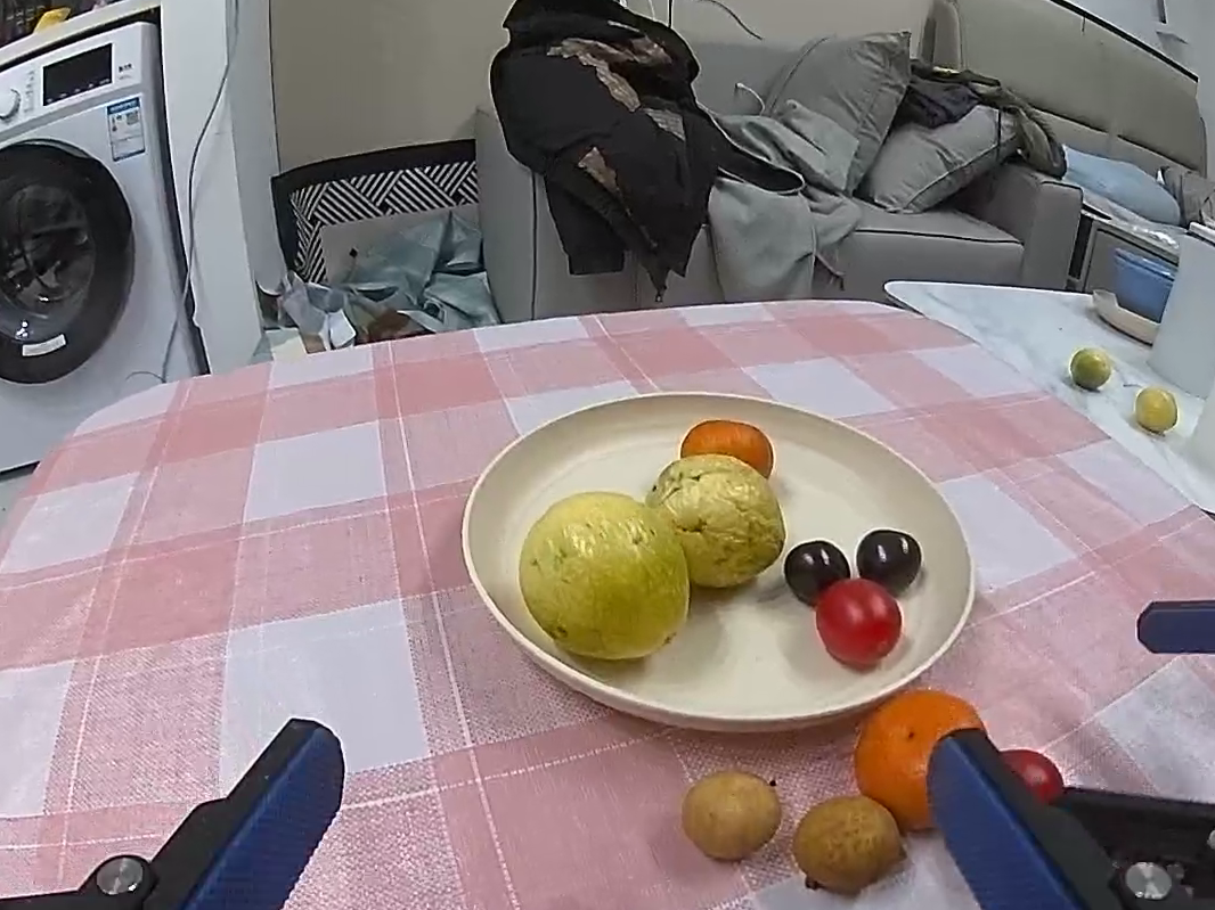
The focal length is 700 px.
(1) Which would hide a smaller part of the camera image when carried close to the lens, the big yellow-green fruit @ <604, 578> or the wrinkled yellow fruit @ <731, 809>?
Solution: the wrinkled yellow fruit
(2) Would someone be mistaken to describe the big yellow-green fruit @ <604, 578> as smaller than the red tomato @ <857, 614>?
Solution: yes
(3) In the camera image, which one lacks the other on its left side: the big yellow-green fruit @ <604, 578> or the red tomato @ <857, 614>?
Solution: the big yellow-green fruit
(4) To drag the red tomato @ <857, 614> toward the middle of the image, which side of it do you hold, left or right?
Solution: left
